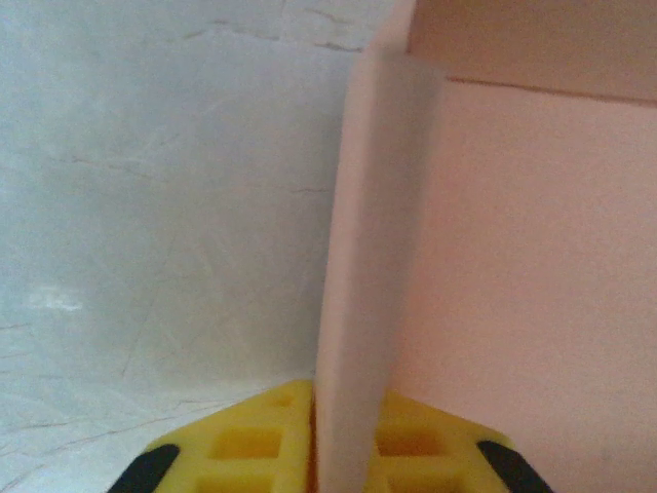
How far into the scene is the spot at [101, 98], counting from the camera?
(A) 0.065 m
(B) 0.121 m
(A)
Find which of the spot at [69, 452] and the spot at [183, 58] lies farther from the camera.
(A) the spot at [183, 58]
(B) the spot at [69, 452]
(B)
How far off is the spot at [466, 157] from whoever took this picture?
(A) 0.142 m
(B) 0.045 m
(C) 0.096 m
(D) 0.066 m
(C)
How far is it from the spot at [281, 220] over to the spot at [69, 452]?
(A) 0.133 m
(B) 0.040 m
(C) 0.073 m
(C)
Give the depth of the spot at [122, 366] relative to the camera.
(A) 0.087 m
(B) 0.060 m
(A)
